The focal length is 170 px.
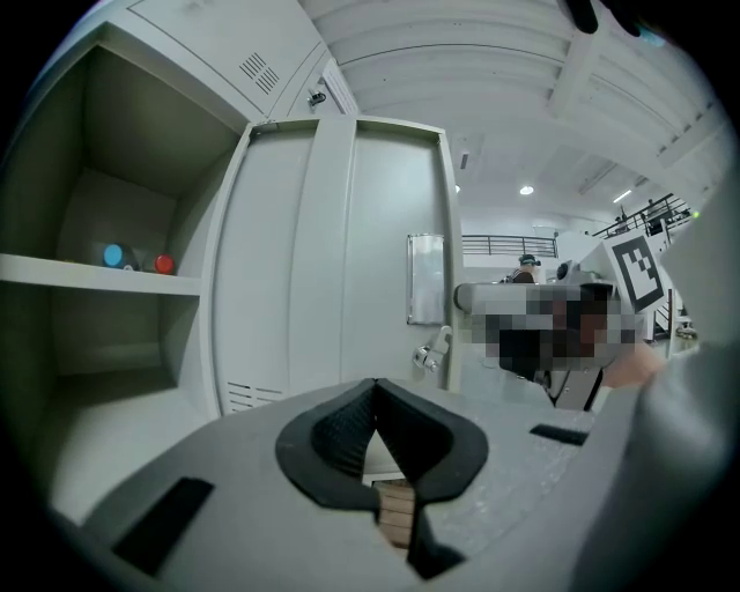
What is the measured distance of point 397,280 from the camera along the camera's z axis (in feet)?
0.529

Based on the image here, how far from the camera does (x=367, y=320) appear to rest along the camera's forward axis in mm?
158

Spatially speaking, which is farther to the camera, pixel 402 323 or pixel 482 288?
pixel 402 323

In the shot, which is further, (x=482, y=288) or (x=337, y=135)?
(x=337, y=135)

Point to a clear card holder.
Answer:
[426,280]

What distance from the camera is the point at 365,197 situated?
164mm

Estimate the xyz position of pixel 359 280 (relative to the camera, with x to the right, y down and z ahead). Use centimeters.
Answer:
(-1.1, -1.3, 16.0)

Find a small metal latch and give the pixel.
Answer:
(433,350)

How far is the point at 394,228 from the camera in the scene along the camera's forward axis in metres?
0.164

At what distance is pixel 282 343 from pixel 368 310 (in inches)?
3.46

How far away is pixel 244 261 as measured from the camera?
0.507ft

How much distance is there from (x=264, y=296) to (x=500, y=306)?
204 millimetres

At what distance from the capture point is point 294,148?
0.535ft

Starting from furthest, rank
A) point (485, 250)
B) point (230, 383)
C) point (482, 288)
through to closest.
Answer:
point (485, 250)
point (230, 383)
point (482, 288)

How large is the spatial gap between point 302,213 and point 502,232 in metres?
6.963

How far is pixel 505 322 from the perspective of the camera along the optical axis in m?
0.119

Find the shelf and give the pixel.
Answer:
[68,273]

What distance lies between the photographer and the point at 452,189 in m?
0.160

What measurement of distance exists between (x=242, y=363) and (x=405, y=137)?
321mm

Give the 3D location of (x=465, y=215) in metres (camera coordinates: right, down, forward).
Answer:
(3.289, -2.752, 5.342)
